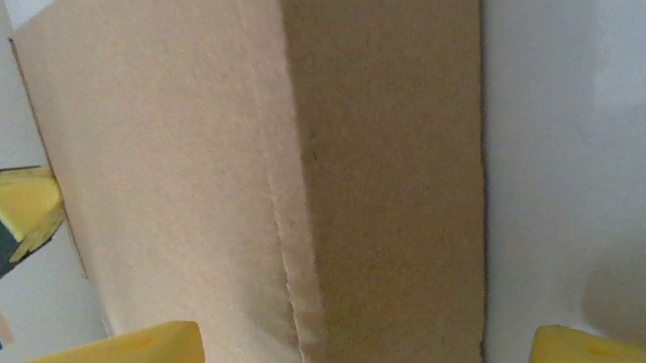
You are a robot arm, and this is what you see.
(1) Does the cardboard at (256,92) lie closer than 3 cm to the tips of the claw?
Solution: No.
